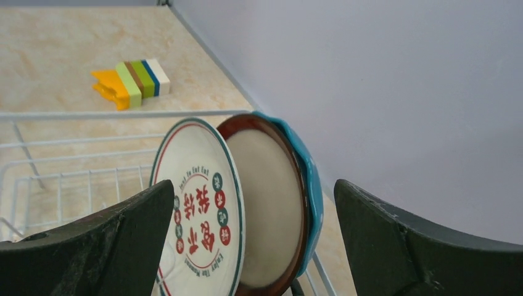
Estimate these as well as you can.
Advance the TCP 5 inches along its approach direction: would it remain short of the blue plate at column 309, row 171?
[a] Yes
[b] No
[b] No

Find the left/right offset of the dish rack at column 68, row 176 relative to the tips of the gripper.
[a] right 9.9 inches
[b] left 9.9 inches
[b] left 9.9 inches

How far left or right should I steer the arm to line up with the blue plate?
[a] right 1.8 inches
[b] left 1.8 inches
[a] right 1.8 inches

